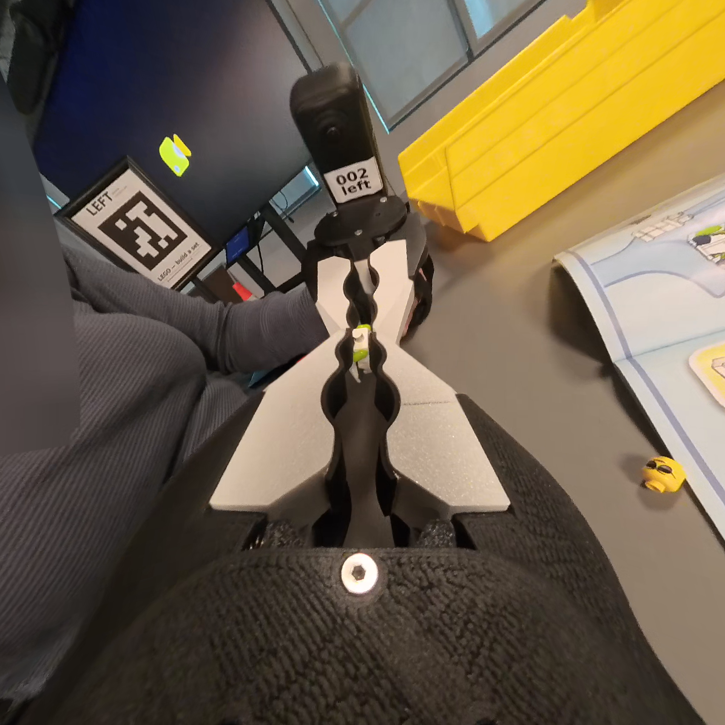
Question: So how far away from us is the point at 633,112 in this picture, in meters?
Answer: Depth: 0.262 m.

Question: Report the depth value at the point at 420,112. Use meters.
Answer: About 2.361 m from the camera.

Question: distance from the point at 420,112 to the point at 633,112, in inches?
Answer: ~107.3 in

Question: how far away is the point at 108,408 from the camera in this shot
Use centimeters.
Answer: The camera is 23.5 cm from the point at 108,408.

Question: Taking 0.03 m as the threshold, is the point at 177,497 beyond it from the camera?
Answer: Yes.

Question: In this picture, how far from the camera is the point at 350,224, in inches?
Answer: It's about 9.0 in away.

